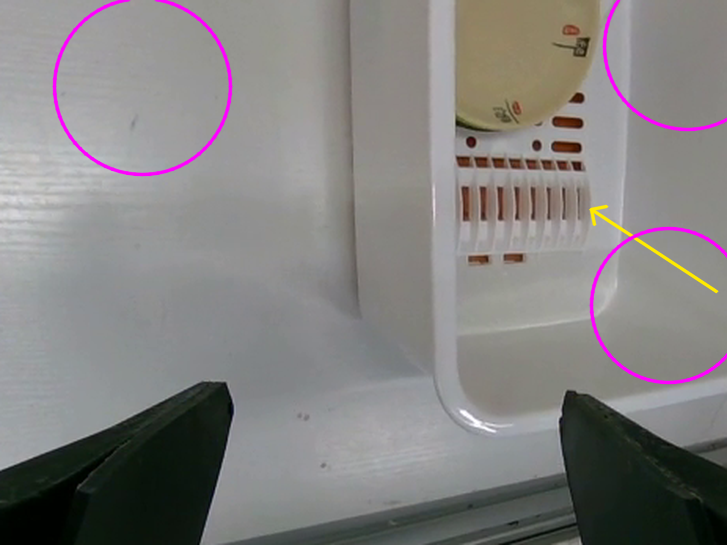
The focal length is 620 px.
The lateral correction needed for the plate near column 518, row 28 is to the right.
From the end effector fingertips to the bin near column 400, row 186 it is 7 inches.
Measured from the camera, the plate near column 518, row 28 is 15 inches away.
